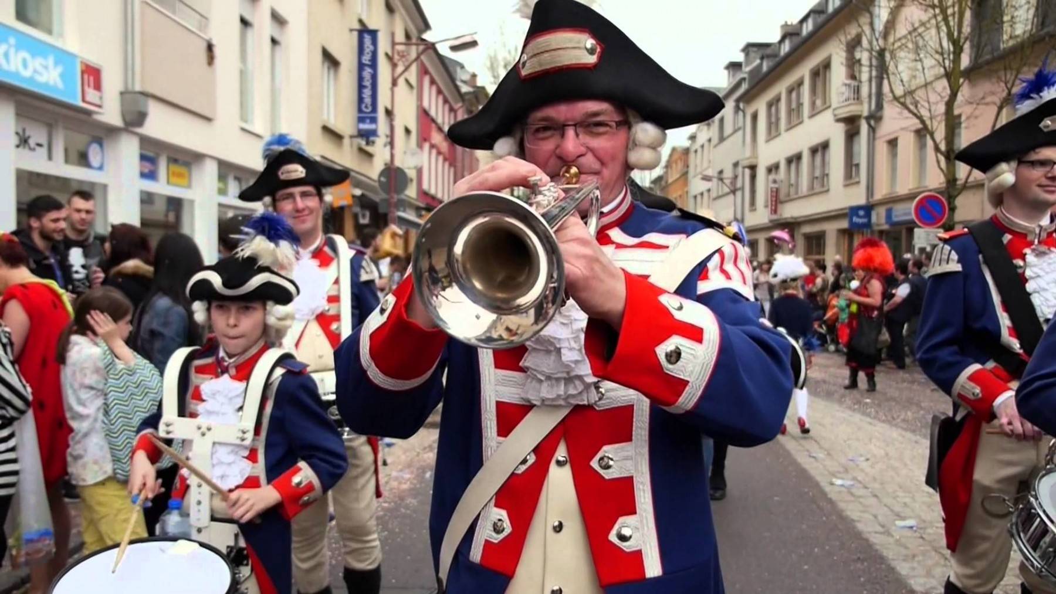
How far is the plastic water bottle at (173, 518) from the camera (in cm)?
293.6
